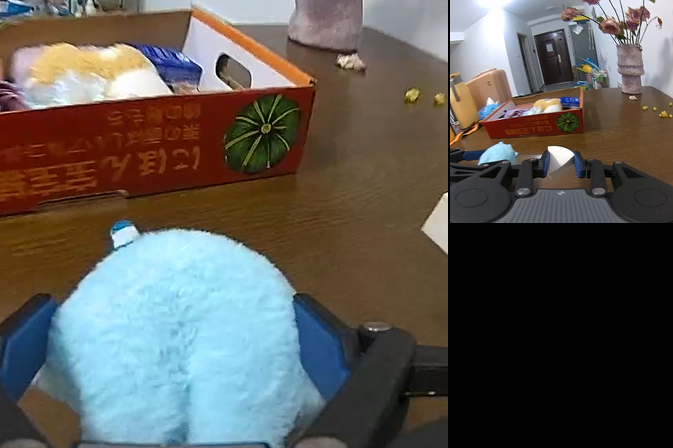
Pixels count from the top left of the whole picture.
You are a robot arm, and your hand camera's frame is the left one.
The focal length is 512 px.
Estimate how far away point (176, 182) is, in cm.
33.6
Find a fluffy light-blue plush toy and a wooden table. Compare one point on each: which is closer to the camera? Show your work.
Fluffy light-blue plush toy: pixel (178, 331), depth ≈ 12.3 cm
Wooden table: pixel (416, 147), depth ≈ 42.7 cm
Compare the depths: 12.3 < 42.7
Closer to the camera: fluffy light-blue plush toy
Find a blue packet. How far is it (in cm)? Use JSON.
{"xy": [171, 61], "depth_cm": 47.8}
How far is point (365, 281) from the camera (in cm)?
27.1
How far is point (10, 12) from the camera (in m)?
2.734
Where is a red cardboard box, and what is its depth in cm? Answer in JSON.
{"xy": [68, 160], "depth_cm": 29.7}
